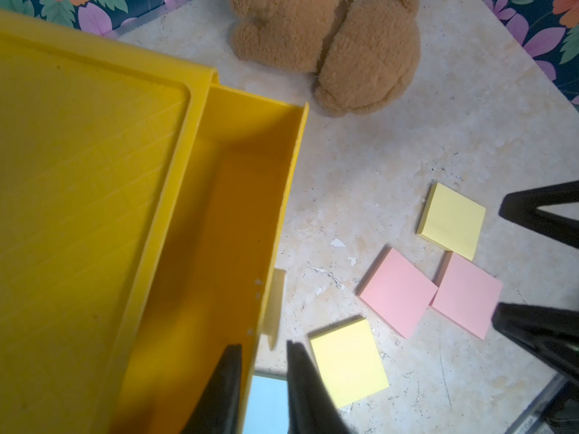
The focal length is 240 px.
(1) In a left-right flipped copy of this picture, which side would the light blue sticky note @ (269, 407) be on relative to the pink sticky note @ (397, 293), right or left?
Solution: right
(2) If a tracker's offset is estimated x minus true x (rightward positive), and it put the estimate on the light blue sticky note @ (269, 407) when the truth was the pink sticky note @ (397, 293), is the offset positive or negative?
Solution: negative
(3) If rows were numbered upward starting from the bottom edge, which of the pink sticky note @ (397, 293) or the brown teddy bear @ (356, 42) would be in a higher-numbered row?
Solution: the brown teddy bear
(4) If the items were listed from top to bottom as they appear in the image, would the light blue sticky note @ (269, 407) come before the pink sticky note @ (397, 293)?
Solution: no
